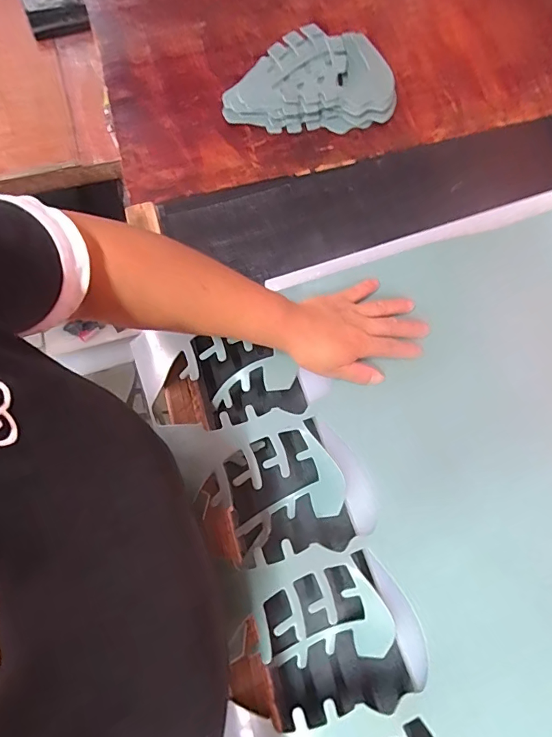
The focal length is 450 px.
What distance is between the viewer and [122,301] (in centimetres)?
34.4

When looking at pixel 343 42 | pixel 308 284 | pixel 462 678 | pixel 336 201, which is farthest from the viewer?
pixel 343 42

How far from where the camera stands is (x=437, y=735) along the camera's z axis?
1.229ft

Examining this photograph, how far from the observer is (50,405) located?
21.8 cm

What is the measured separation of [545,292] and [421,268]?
0.128 metres

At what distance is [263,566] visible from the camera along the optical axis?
0.394 metres

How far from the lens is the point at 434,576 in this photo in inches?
16.21

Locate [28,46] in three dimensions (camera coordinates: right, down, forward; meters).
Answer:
(-0.477, -0.621, 0.872)

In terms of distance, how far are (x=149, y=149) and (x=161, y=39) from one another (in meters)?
0.179

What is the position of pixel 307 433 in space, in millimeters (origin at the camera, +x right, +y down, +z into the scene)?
(31, 63, 438)

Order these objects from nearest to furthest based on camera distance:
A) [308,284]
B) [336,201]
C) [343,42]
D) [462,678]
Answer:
1. [462,678]
2. [308,284]
3. [336,201]
4. [343,42]

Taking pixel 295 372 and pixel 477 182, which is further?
pixel 477 182

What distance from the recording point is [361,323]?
448 mm

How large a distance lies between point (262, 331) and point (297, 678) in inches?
12.32

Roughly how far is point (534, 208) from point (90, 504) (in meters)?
0.540

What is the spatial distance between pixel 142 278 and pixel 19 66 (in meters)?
0.821

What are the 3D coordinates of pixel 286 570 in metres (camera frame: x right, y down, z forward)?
(0.009, 0.176, 0.393)

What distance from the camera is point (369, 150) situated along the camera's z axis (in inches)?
22.44

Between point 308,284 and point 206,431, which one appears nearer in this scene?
point 206,431

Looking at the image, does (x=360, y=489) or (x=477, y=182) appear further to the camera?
(x=477, y=182)

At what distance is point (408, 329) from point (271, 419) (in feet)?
0.552

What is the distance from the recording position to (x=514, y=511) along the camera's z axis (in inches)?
16.89

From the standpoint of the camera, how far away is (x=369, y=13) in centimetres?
64.1
